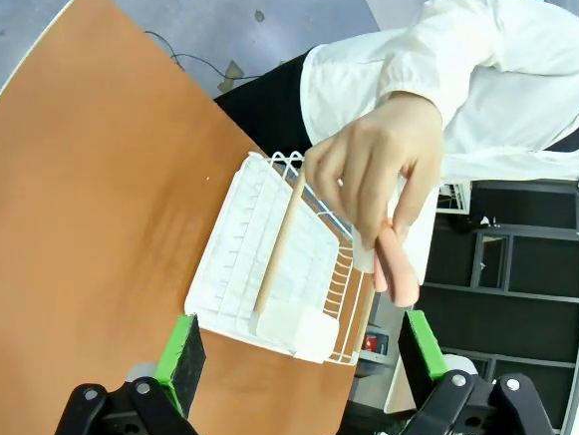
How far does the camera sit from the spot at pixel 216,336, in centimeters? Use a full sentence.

Relative to the camera, the spot at pixel 216,336 sits at a depth of 59.5 cm.

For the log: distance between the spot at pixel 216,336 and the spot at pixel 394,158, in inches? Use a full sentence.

Measured point to point, the spot at pixel 216,336 and the spot at pixel 394,158 are 18.4 in apart.

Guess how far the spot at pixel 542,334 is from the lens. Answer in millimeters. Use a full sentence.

The spot at pixel 542,334 is at a depth of 3665 mm.

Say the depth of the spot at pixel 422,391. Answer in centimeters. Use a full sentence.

From the viewpoint of this photo, the spot at pixel 422,391 is 10.1 cm away.

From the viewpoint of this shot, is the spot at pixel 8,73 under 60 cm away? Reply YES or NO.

NO

